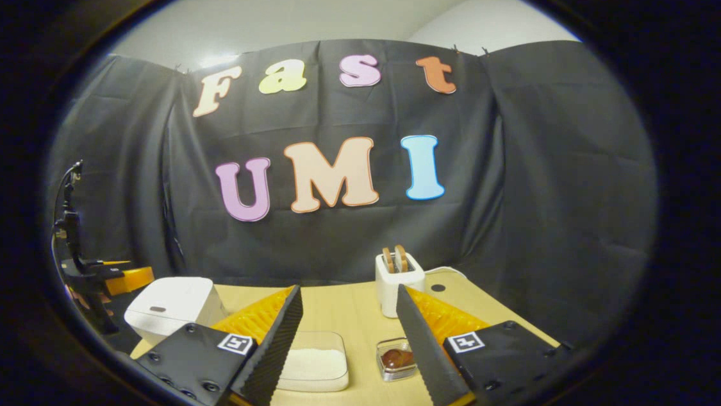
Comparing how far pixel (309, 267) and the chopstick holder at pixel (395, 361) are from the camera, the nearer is the chopstick holder at pixel (395, 361).
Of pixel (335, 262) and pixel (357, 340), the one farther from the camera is pixel (335, 262).
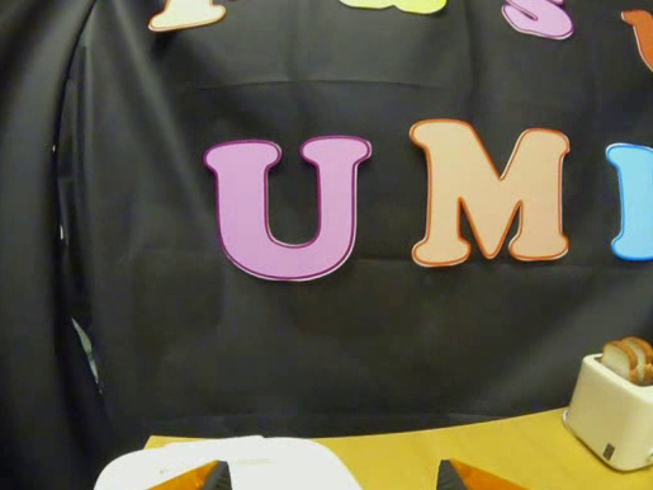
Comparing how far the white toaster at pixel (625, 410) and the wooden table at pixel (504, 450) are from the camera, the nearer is the white toaster.
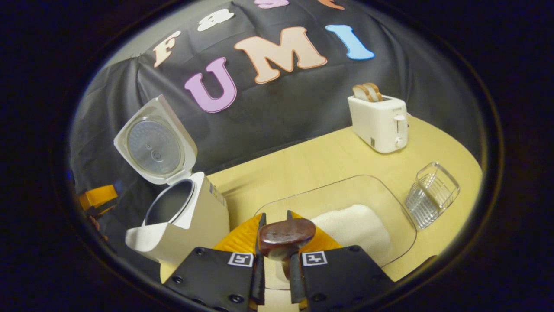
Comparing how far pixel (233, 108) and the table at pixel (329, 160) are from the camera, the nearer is the table at pixel (329, 160).
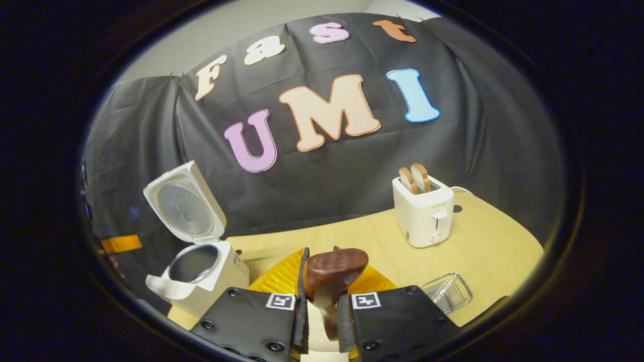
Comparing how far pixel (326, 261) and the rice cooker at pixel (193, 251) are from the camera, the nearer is pixel (326, 261).
